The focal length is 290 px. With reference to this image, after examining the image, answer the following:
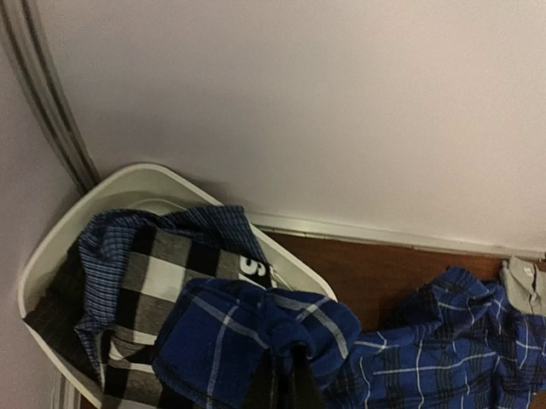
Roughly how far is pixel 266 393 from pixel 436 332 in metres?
0.449

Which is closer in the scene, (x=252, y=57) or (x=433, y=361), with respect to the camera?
(x=252, y=57)

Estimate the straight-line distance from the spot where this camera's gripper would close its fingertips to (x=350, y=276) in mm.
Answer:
367

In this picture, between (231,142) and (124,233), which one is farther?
(231,142)

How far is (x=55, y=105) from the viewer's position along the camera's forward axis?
240 mm

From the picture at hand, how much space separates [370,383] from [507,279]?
1.302ft

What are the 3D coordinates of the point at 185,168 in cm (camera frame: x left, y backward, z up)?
(12.7, -36.9, 6.1)

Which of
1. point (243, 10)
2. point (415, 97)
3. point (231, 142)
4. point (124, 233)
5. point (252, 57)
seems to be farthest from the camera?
point (231, 142)

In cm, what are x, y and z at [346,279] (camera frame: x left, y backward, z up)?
(-10.5, -43.6, -10.4)

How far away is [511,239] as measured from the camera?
54.0 centimetres

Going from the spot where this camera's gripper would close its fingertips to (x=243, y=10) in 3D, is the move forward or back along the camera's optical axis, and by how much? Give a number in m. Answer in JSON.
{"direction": "forward", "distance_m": 0.095}

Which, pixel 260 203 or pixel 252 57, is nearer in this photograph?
pixel 252 57

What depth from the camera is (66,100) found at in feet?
0.824

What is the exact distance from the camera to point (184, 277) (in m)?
0.287

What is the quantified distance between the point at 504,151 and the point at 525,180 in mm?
109

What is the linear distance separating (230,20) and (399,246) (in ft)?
1.471

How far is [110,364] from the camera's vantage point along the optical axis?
238 millimetres

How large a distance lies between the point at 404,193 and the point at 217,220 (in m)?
0.272

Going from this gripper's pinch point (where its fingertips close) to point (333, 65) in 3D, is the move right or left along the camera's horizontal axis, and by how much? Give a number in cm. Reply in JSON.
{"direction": "right", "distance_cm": 4.7}

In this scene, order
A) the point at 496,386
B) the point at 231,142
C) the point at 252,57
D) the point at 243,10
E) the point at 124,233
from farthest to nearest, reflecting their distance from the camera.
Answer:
the point at 496,386 > the point at 231,142 > the point at 124,233 > the point at 252,57 > the point at 243,10

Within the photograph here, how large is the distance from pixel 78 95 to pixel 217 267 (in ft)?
0.845

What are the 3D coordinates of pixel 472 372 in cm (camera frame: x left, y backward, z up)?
(-34.8, -38.3, -28.9)

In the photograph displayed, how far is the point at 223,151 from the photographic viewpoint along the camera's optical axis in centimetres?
33.9

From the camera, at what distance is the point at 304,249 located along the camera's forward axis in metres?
0.444

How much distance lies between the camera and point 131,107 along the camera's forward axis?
27.3 centimetres

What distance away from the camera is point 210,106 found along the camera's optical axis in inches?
10.97

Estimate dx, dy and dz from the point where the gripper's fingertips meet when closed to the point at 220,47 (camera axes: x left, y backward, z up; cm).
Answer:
(5.3, -12.4, 19.7)
